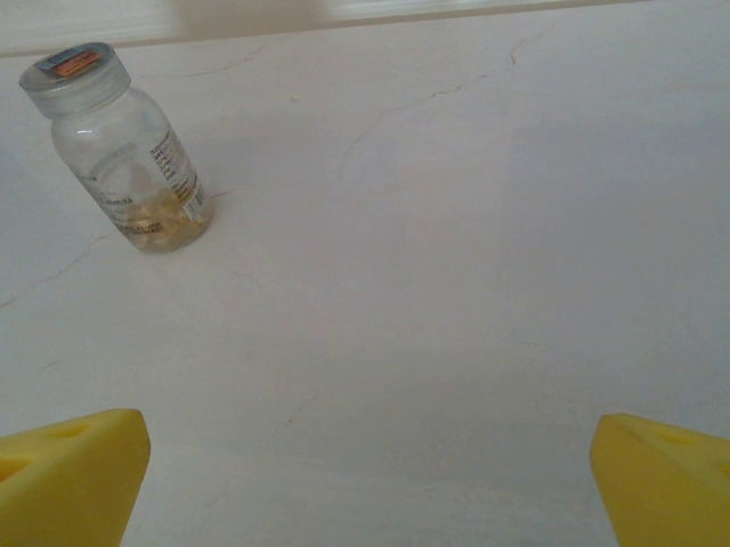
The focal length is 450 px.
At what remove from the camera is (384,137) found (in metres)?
0.281

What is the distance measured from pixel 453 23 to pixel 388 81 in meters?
0.097

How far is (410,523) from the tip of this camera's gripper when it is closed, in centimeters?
7.2

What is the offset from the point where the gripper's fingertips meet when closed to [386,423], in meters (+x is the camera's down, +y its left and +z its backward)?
(0.022, -0.007, -0.074)

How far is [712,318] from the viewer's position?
0.174 meters

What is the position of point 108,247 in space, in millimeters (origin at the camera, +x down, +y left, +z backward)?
(-15, 145, -255)

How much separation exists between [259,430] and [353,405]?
0.038m

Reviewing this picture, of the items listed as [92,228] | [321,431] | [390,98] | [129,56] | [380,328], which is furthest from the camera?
[129,56]

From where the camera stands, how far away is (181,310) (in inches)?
8.54

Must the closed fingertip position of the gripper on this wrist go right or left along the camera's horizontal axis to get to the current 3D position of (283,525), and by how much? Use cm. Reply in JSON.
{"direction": "left", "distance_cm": 2.8}

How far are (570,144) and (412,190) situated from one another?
3.72 inches

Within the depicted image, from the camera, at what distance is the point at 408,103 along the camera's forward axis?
30.2 cm

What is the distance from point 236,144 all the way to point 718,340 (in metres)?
0.281

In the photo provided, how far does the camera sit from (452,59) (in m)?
0.329

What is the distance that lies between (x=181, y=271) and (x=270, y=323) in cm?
6.5

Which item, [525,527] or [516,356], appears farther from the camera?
[516,356]

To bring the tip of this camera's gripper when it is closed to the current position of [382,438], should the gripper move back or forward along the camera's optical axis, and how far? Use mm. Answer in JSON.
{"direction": "forward", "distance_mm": 70}

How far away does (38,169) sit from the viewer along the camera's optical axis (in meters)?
0.321

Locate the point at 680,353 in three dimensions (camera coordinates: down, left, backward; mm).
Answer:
(30, -120, -167)

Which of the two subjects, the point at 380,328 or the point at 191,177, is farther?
the point at 191,177

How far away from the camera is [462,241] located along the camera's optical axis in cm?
21.8

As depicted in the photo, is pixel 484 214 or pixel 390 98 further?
pixel 390 98

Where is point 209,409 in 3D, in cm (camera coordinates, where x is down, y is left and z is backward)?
(5.5, 6.2, -18.2)

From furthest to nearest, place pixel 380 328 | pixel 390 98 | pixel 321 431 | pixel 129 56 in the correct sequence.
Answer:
pixel 129 56 > pixel 390 98 > pixel 380 328 > pixel 321 431

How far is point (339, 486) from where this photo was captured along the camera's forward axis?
0.156 m

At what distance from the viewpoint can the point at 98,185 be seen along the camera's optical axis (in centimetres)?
21.0

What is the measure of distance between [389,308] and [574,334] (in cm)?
7.6
